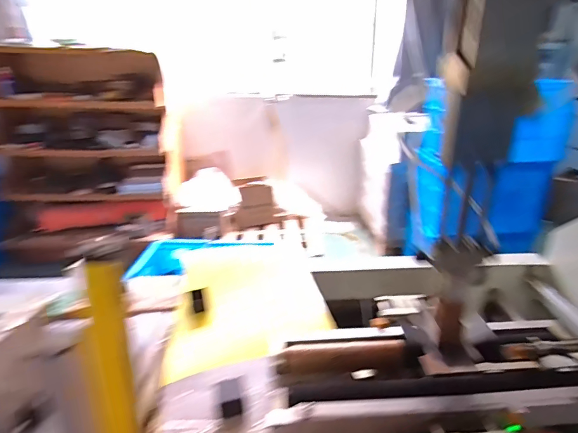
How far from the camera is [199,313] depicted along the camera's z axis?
36.35 inches

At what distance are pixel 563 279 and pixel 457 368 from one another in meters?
0.679

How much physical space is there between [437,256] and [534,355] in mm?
278

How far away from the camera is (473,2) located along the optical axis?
434 mm

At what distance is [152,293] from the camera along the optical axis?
4.798ft

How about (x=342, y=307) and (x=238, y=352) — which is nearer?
(x=238, y=352)

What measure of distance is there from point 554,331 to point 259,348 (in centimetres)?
59.5

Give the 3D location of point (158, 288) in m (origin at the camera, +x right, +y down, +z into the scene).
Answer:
(-0.477, 0.268, 1.501)

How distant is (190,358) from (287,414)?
0.356 meters

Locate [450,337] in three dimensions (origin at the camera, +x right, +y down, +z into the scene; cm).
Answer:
(25.4, 19.2, 60.0)

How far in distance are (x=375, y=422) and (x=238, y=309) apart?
0.444m

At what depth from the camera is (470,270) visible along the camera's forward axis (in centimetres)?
113.2

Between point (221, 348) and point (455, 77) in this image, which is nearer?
point (455, 77)

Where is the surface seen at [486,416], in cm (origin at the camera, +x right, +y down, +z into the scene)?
(29.1, 29.5, 55.7)

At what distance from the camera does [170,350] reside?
85.8 cm

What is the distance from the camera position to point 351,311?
0.967 m

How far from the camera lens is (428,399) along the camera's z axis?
0.585m

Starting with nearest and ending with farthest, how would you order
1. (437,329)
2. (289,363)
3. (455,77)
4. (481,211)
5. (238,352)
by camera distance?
(455,77) < (481,211) < (437,329) < (289,363) < (238,352)

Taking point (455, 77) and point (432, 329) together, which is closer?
point (455, 77)

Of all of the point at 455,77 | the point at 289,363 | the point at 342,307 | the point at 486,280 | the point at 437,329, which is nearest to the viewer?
the point at 455,77

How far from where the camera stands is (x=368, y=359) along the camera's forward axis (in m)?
0.678

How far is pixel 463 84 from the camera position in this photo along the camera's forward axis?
0.467m

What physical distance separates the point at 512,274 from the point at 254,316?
0.710 m
